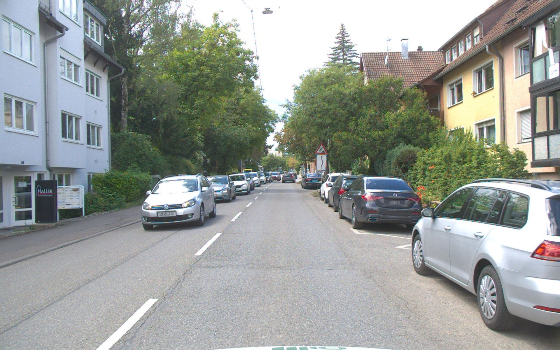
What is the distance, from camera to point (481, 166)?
15.1 meters

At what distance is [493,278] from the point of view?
189 inches

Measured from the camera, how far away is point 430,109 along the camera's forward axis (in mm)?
30249

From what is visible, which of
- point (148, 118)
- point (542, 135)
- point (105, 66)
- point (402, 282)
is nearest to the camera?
point (402, 282)

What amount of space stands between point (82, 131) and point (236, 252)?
16753 millimetres

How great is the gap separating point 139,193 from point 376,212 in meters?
15.3

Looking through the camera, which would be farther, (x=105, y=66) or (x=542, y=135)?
(x=105, y=66)

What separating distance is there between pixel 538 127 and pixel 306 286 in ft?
54.2

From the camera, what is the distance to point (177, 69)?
135ft

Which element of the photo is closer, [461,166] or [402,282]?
[402,282]

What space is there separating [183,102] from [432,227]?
113ft

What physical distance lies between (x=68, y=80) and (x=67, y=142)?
278 cm

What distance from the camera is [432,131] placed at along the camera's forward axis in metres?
26.1

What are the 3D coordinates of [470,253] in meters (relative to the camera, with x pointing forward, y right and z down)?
(5.38, 2.13, 0.89)

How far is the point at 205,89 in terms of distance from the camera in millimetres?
38801

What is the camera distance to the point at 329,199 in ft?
71.7

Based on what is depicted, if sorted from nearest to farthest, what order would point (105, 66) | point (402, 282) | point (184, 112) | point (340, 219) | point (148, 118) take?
point (402, 282)
point (340, 219)
point (105, 66)
point (148, 118)
point (184, 112)

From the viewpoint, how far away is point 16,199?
19.0m

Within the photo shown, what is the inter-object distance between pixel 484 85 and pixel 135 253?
21156 millimetres

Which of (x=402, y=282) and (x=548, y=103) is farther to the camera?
(x=548, y=103)

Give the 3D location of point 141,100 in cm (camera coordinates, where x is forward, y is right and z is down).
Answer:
(3518, -1065, -509)

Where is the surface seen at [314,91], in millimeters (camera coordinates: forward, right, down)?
(28795, 1846, -4698)

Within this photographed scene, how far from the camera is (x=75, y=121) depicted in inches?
875
